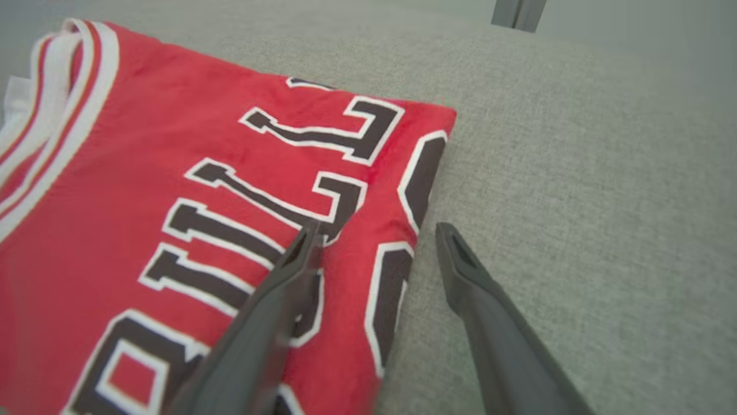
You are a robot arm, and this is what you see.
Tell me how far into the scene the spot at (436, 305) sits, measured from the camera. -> 10 centimeters.
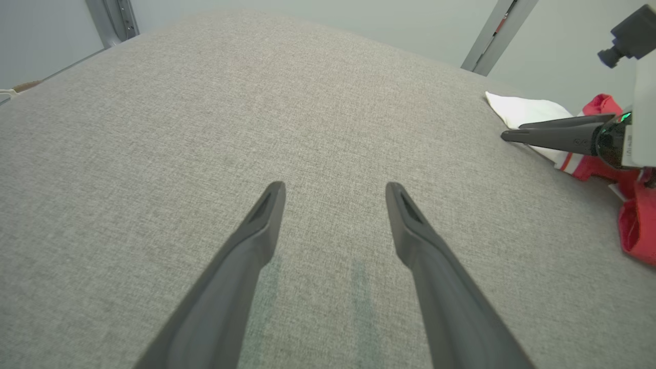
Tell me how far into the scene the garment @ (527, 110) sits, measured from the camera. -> 29 centimeters.
